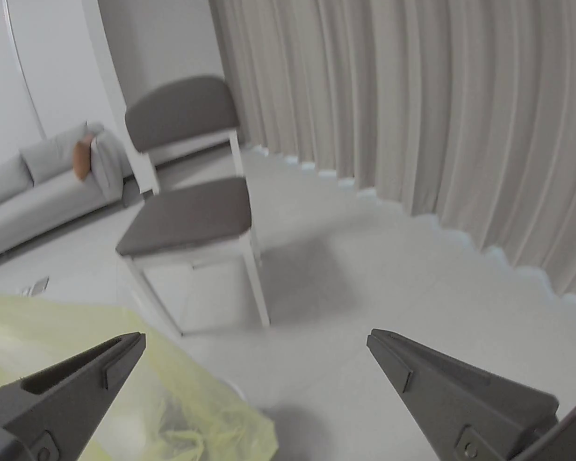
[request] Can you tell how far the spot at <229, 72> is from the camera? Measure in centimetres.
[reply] Approximately 223 cm
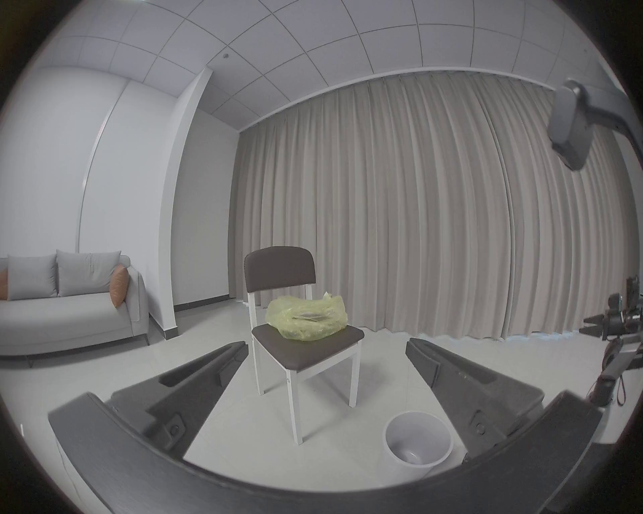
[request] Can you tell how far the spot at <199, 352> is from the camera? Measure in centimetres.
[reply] Approximately 109 cm
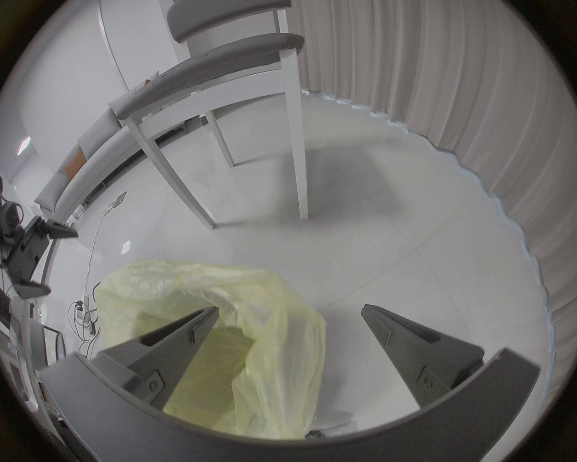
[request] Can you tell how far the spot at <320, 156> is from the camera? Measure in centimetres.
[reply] Approximately 66 cm
